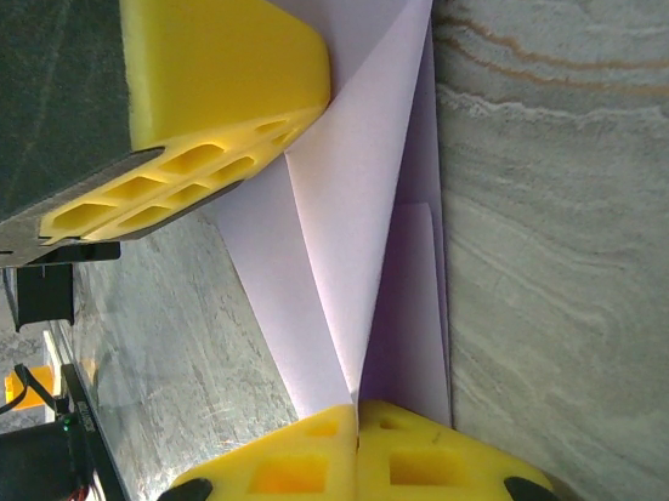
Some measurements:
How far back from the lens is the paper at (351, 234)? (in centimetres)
9.8
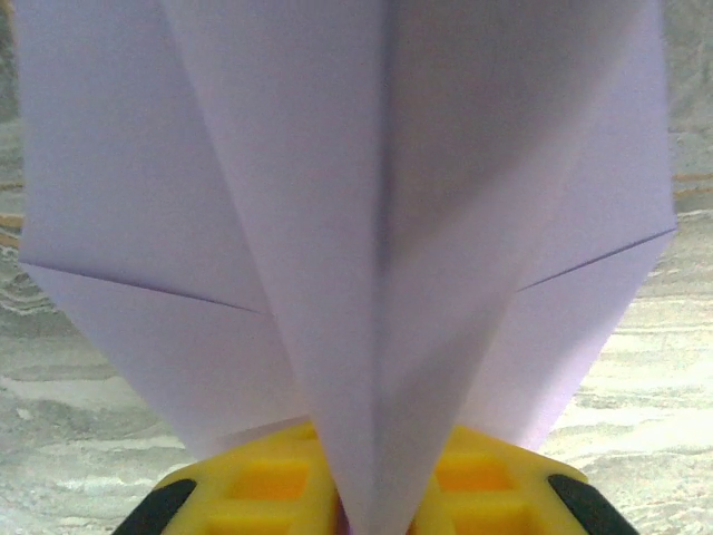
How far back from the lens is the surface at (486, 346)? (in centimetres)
8.5
